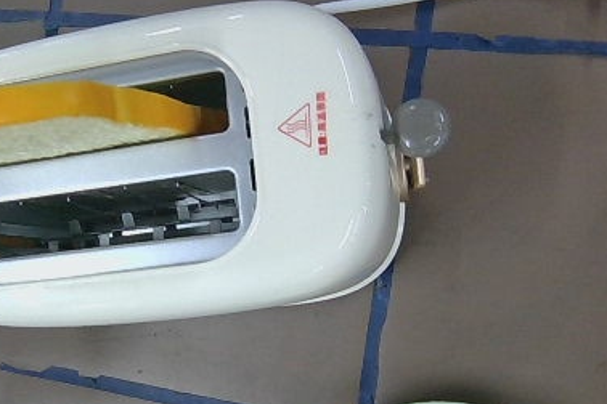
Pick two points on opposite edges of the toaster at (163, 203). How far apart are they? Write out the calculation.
Actual size ≈ 12.8 cm
Edge pixels: (141, 18), (178, 317)
Size in the image = √((178 - 141)² + (317 - 18)²) = 301 px
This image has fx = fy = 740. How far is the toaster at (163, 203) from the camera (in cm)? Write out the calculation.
Depth = focal length × actual size / size in the image = 740 × 12.8 / 301 = 31.5 cm
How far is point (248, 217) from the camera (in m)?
0.306
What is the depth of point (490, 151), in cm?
42.6
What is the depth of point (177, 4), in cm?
47.8
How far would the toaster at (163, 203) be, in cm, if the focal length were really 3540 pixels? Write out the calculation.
Depth = focal length × actual size / size in the image = 3540 × 12.8 / 301 = 150.5 cm
